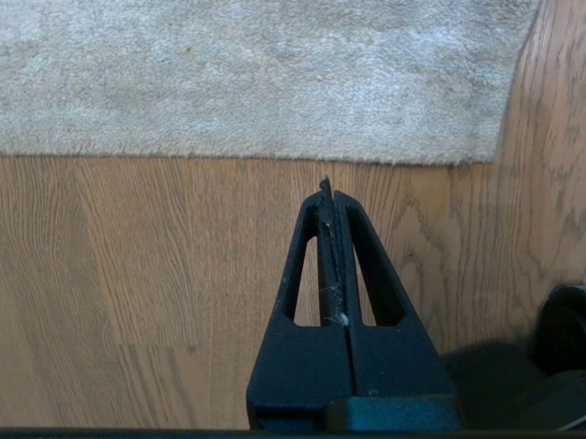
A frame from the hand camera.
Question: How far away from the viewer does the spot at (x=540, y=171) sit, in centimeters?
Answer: About 45.2 cm from the camera.

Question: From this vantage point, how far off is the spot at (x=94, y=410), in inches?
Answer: 24.9 in.

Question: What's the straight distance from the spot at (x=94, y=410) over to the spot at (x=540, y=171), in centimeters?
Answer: approx 73.2 cm

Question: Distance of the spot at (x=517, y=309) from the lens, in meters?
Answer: Somewhere near 0.528 m.

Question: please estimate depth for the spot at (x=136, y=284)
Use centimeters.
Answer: Roughly 53.5 cm.

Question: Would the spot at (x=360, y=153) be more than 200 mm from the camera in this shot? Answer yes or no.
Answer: Yes

